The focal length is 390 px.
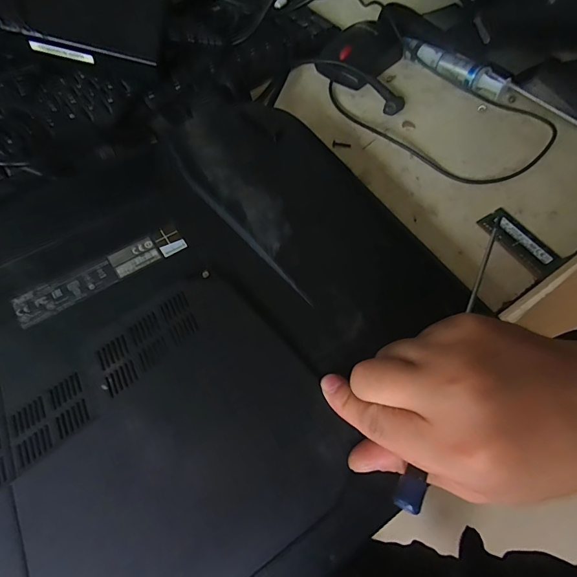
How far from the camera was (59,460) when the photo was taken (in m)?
0.198

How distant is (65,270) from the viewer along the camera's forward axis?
0.811ft

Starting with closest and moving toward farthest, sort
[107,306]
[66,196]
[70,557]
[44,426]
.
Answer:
1. [70,557]
2. [44,426]
3. [107,306]
4. [66,196]

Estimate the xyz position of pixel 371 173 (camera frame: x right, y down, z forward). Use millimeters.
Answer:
(74, -103, 348)

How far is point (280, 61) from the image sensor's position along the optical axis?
398 mm

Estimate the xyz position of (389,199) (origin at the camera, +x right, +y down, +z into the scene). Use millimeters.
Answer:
(87, -76, 334)

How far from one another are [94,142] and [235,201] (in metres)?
0.160

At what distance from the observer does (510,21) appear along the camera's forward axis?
40.7 cm

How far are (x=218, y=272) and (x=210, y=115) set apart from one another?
0.475 ft

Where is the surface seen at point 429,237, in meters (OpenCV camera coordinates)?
(0.116, -0.042, 0.319)

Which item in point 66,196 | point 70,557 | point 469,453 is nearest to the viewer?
point 469,453

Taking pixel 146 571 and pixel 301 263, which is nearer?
pixel 146 571

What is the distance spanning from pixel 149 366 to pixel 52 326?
67 millimetres

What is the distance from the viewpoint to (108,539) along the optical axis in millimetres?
184

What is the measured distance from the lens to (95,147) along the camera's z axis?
12.99 inches

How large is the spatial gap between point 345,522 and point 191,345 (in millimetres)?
122

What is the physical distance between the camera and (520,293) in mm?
289

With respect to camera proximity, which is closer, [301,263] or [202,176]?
[301,263]

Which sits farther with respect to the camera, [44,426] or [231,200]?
[231,200]

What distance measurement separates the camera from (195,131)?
29.8cm

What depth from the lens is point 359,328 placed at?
0.761ft

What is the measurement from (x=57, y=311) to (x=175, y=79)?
254 mm

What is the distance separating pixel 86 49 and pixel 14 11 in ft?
0.176
